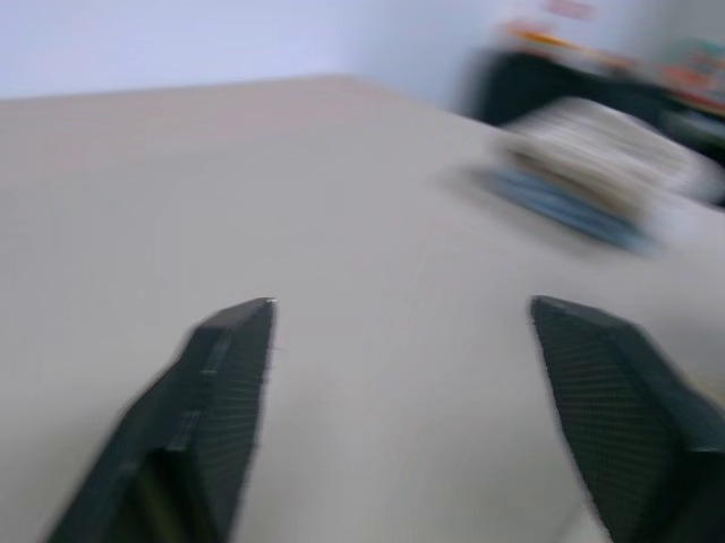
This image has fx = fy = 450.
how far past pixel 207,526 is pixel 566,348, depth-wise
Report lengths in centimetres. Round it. Approximately 2 centimeters.
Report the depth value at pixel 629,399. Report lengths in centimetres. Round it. Approximately 7 centimeters.
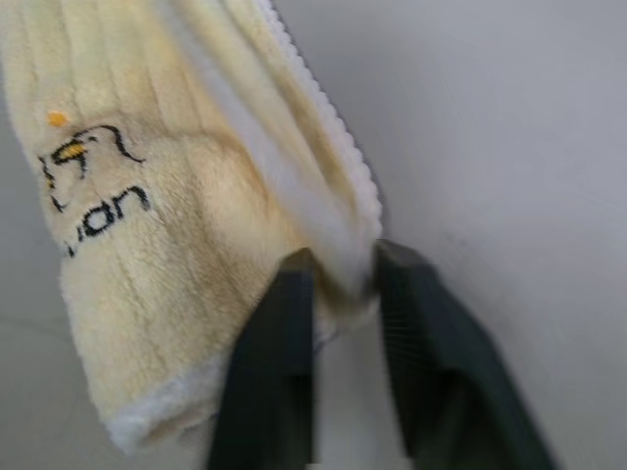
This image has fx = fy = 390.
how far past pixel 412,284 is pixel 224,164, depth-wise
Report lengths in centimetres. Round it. Approximately 3 centimeters.
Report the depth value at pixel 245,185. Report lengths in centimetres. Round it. Approximately 11 centimeters.
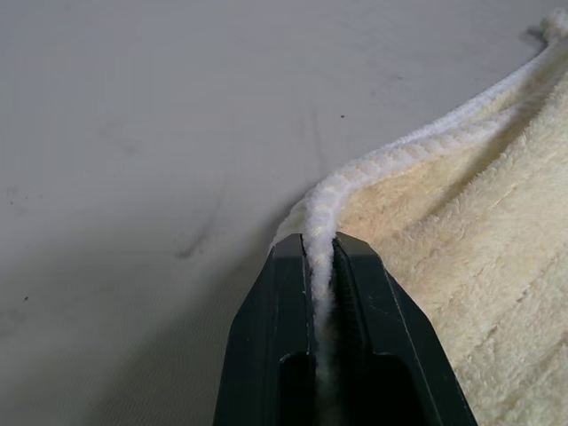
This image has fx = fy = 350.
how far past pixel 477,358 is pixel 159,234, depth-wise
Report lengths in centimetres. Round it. Approximately 3 centimeters.
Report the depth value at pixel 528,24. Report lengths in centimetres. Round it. Approximately 20 centimeters.
